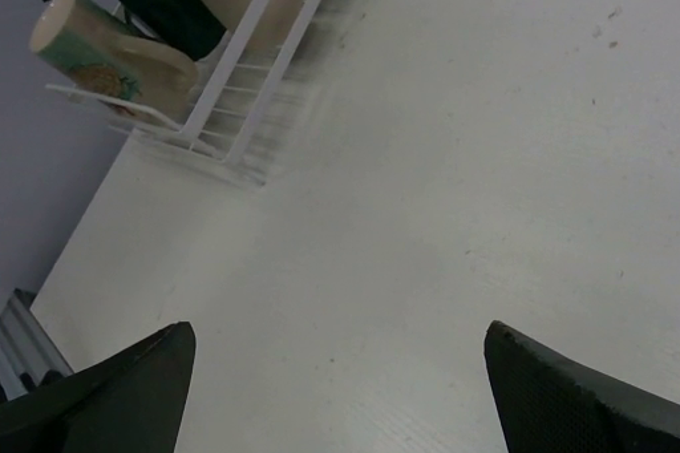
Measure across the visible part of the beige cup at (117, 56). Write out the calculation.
Physical size ≈ 7.2 cm
Endpoints: (97, 92), (133, 30)
Size in the image = √((133 - 97)² + (92 - 30)²) = 72 px
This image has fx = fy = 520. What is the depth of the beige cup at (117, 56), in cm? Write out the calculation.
Depth = focal length × physical size / size in the image = 520 × 7.2 / 72 = 52.0 cm
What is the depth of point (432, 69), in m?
0.457
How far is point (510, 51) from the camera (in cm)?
41.8
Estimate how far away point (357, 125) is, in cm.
48.3
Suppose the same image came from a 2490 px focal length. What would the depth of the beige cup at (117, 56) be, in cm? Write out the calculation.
Depth = focal length × physical size / size in the image = 2490 × 7.2 / 72 = 249.0 cm
